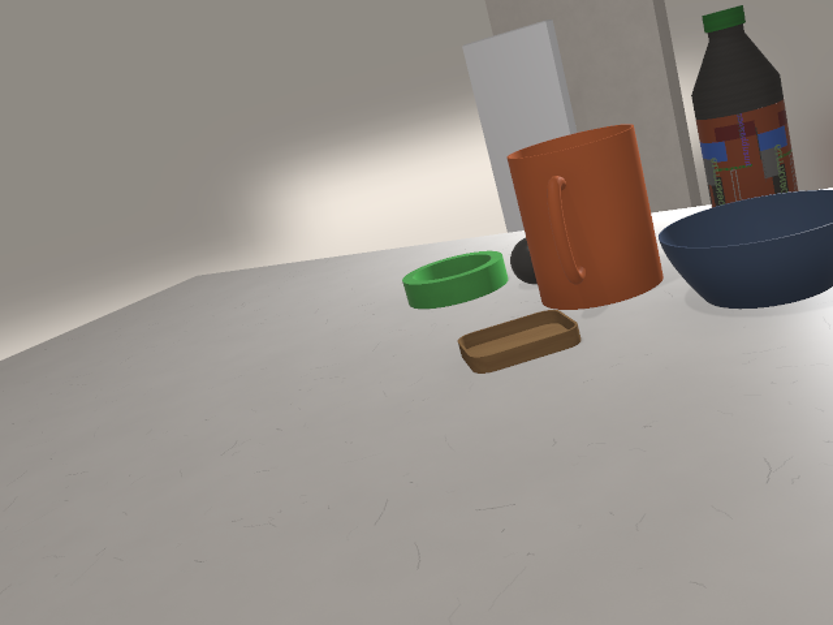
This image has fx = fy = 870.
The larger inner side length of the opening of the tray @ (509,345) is 7.5 cm.
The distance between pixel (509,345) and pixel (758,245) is 18.1 cm.
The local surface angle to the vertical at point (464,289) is 0 deg.
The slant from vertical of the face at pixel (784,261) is 21 deg.
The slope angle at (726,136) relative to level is 90 deg.
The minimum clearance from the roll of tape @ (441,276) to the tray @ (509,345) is 13.6 cm.
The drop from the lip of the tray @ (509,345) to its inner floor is 1.0 cm.
